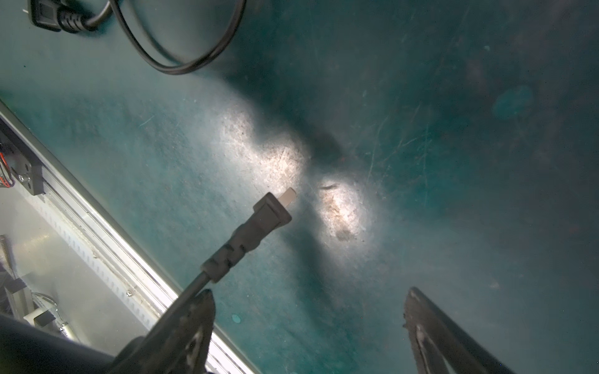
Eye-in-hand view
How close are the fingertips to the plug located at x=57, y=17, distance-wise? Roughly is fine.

Around 29 cm, I'd say.

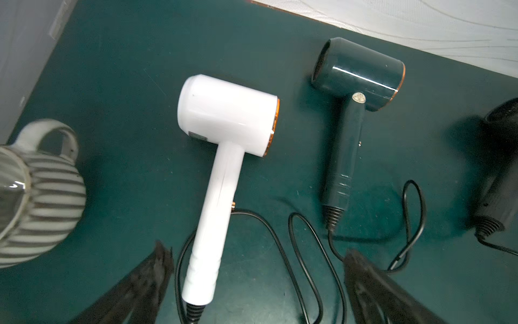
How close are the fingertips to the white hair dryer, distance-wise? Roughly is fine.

Around 14 cm, I'd say.

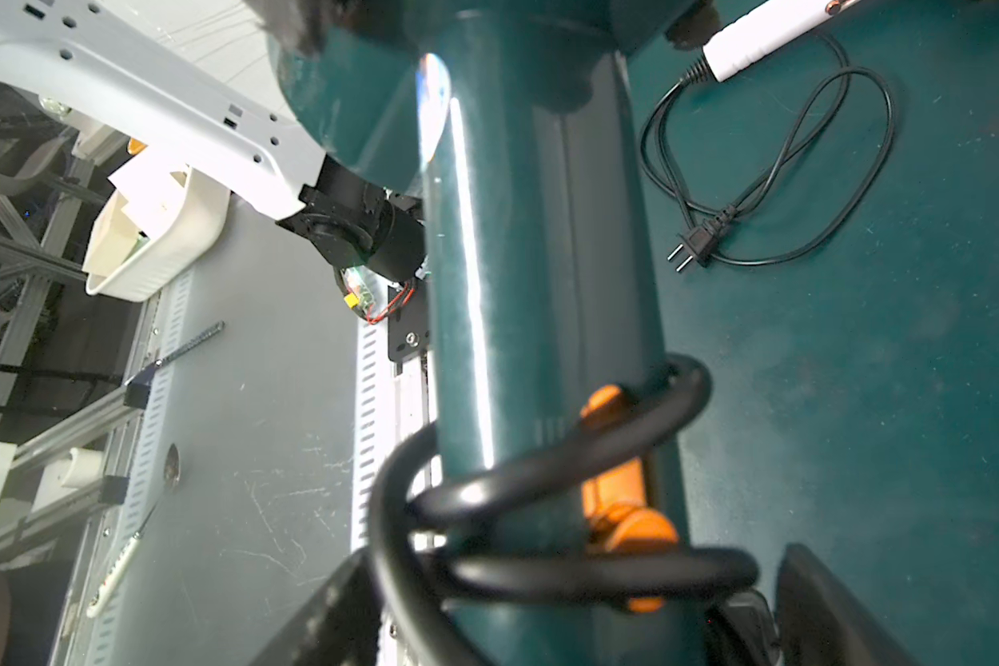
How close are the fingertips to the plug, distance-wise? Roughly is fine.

Around 33 cm, I'd say.

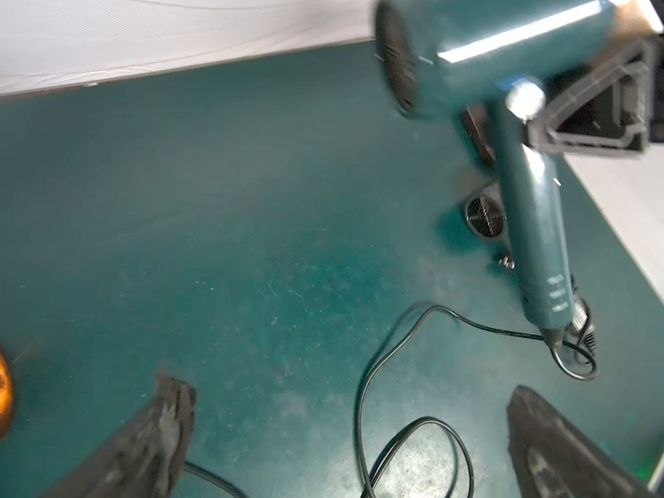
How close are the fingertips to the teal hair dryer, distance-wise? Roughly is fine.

Around 16 cm, I'd say.

